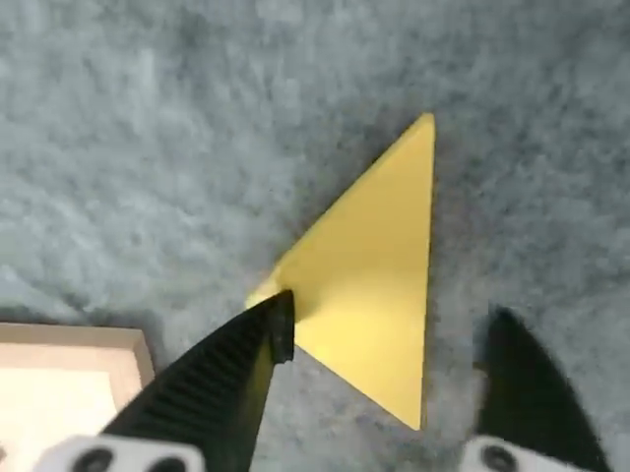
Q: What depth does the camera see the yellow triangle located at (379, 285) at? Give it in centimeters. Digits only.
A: 10.9
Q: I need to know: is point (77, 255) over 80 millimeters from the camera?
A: yes
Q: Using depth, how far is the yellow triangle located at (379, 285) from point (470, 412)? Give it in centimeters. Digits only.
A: 6.3
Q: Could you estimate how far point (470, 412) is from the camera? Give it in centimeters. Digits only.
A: 14.1
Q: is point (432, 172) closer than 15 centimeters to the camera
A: yes
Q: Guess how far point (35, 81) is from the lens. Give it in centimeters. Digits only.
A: 10.1
